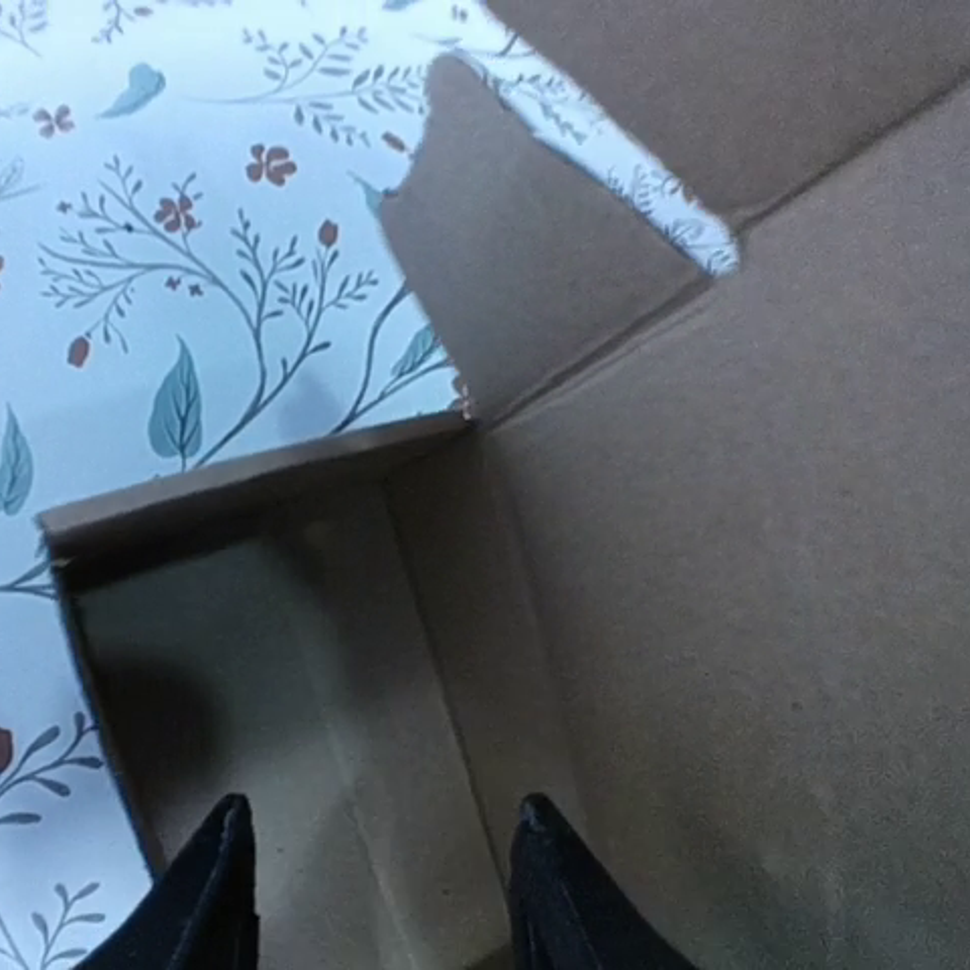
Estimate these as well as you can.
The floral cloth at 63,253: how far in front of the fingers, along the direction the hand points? I'd say 4.5 in.
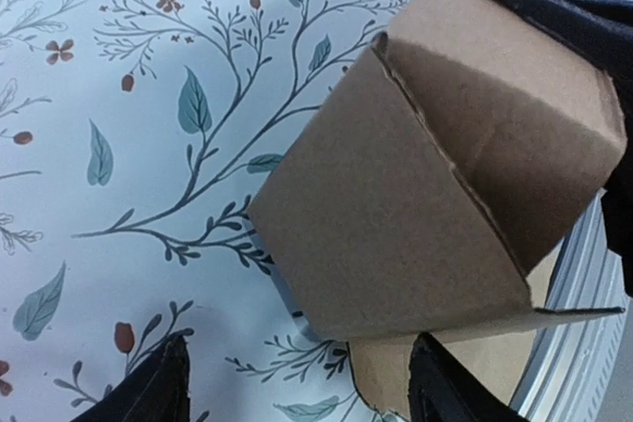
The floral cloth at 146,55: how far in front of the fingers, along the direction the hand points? I'd say 3.7 in.
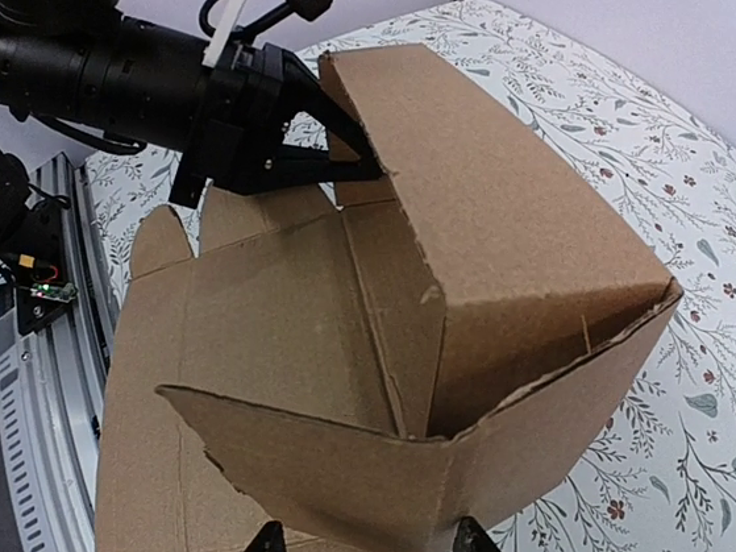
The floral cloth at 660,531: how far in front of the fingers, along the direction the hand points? I'd say 3.3 in.
